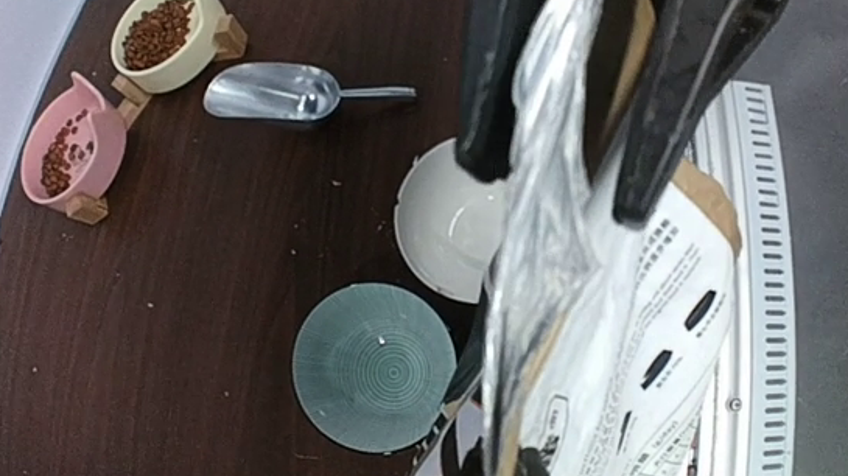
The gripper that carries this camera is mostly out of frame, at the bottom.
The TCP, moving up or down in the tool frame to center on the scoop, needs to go 0.2 centimetres up.
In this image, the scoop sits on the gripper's left.
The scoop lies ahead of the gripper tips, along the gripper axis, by 34.0 centimetres.
